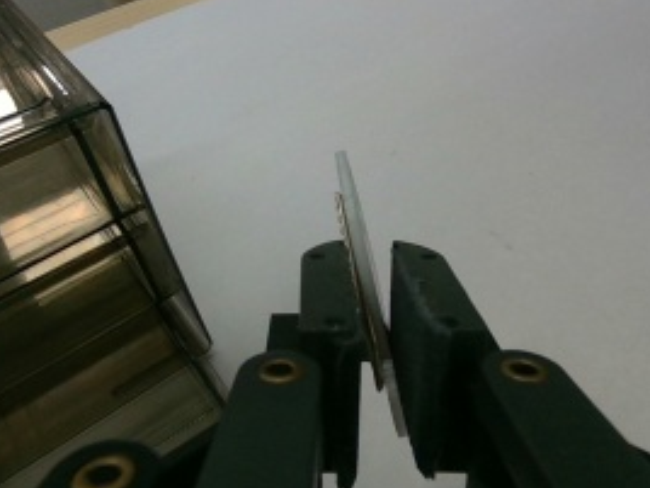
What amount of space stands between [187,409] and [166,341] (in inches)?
1.23

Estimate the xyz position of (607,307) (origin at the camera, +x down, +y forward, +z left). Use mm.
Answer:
(25, 208, -112)

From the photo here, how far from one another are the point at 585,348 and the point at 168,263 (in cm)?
15.3

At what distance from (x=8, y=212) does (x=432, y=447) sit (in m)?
0.11

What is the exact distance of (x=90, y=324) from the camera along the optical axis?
0.15 metres

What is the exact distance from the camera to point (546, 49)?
0.35 m

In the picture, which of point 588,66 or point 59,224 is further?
point 588,66

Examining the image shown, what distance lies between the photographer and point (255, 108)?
0.32 m

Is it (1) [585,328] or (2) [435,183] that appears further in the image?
(2) [435,183]

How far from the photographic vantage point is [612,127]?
0.29 meters

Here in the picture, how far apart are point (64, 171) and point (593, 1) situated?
1.325ft

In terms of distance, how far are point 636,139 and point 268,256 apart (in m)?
0.20

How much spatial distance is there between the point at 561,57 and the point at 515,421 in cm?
33.9

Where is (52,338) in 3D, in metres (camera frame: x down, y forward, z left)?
(0.027, 0.149, 0.078)

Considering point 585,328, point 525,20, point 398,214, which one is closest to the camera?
point 585,328

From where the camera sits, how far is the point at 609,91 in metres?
0.31

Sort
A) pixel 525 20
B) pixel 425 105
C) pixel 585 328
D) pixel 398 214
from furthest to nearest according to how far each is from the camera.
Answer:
1. pixel 525 20
2. pixel 425 105
3. pixel 398 214
4. pixel 585 328

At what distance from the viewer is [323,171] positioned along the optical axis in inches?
10.82

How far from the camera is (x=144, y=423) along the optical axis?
178 millimetres

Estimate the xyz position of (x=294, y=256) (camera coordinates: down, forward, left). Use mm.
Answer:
(5, 235, 14)

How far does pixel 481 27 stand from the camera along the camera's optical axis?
37.3cm

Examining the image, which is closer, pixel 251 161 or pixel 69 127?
pixel 69 127

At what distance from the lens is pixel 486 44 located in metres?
0.35
